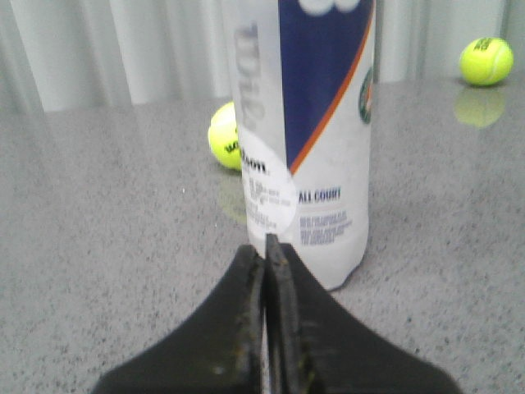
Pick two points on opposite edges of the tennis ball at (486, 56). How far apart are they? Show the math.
Actual span ≈ 6.3 cm
Edge pixels: (486, 38), (486, 84)
Span in the image = 84 - 38 = 46 px
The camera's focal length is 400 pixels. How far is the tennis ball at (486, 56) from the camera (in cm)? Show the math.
Distance from the camera = focal length · actual span / span in the image = 400 · 6.3 / 46 = 54.8 cm
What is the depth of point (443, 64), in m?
0.661
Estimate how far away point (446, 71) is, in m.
0.664
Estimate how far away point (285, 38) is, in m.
0.173
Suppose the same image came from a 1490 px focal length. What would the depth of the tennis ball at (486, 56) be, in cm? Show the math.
Distance from the camera = focal length · actual span / span in the image = 1490 · 6.3 / 46 = 204.1 cm
